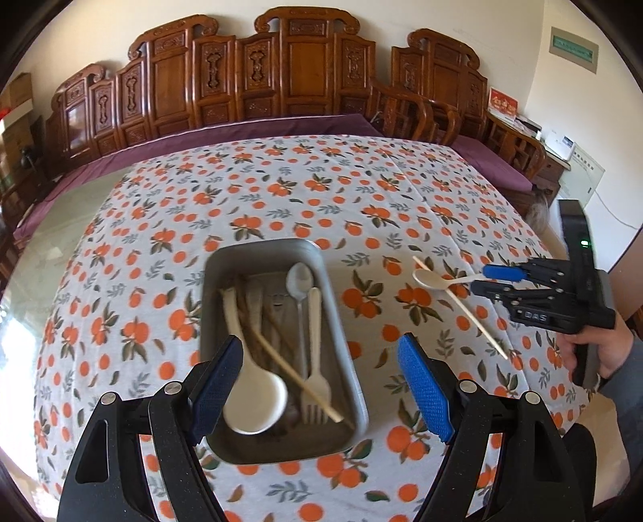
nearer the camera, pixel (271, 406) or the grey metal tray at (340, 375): pixel (271, 406)
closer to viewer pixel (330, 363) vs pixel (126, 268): pixel (330, 363)
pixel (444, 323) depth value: 11 inches
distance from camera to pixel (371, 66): 36 inches
